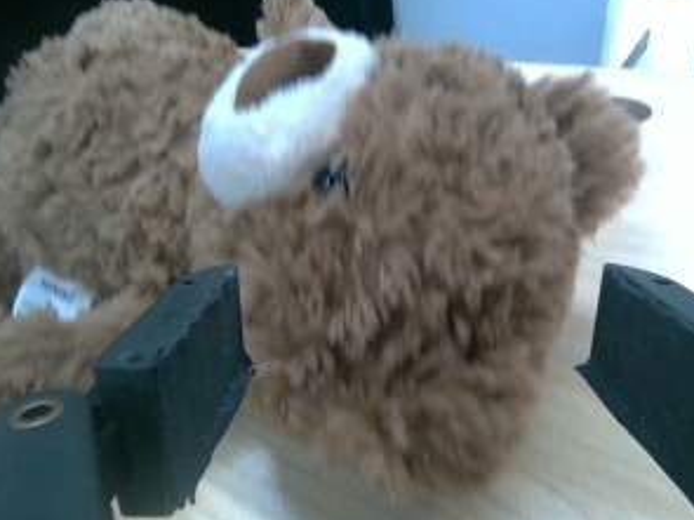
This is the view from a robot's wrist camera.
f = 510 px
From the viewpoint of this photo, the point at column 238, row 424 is 18.9 centimeters away.
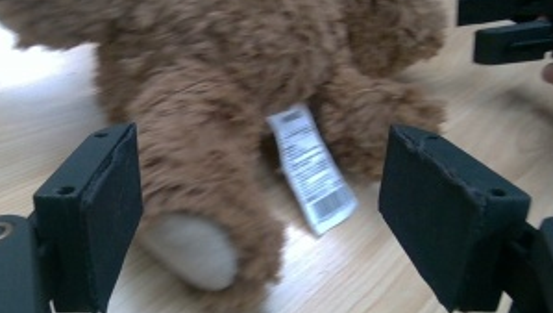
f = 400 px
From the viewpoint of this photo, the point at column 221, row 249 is 16.3 centimeters away.
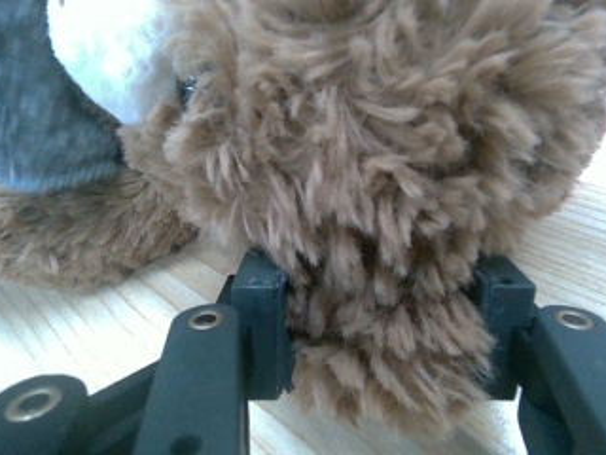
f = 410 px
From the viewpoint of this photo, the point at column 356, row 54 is 6.0 centimeters away.
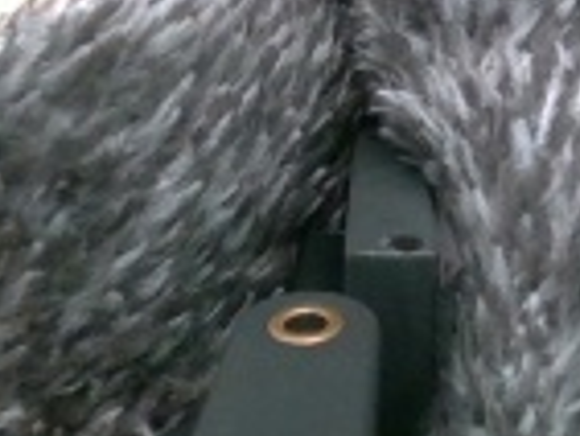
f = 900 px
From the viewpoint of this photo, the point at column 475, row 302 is 8.2 centimeters away.
